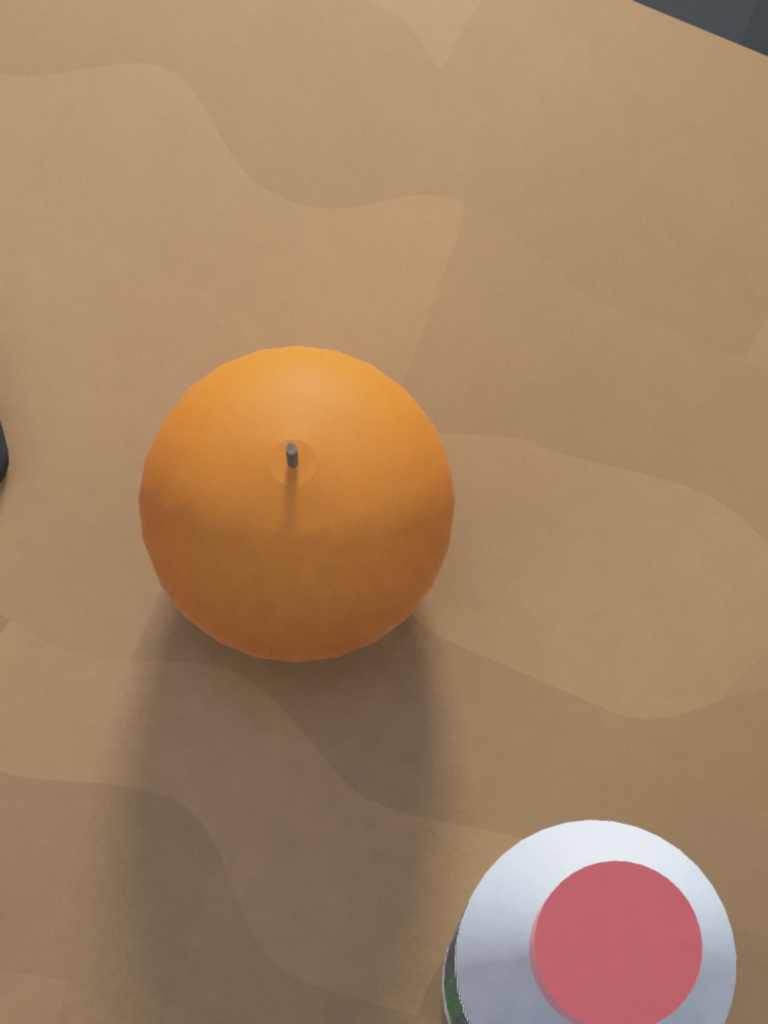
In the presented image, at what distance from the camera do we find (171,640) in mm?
533

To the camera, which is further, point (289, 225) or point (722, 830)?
point (289, 225)

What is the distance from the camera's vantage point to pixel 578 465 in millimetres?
545

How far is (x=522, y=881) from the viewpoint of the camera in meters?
0.421

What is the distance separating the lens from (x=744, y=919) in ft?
1.693

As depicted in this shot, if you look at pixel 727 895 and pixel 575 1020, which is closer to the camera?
pixel 575 1020

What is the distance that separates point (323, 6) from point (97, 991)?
0.847 ft

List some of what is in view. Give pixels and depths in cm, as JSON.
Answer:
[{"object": "bottle", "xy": [591, 935], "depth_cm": 39.3}]

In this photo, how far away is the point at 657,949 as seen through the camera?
1.287 feet

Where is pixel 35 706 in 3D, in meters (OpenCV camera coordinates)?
(-0.084, 0.047, 0.528)

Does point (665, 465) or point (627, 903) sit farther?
point (665, 465)

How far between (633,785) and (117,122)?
0.214 meters

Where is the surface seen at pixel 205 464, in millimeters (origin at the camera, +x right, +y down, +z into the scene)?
(-39, -10, 479)

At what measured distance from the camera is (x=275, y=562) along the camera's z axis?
475mm

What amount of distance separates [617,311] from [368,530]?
11.5cm

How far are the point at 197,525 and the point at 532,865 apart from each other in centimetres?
11.0

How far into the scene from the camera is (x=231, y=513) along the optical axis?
47.5 centimetres

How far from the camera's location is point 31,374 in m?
0.550
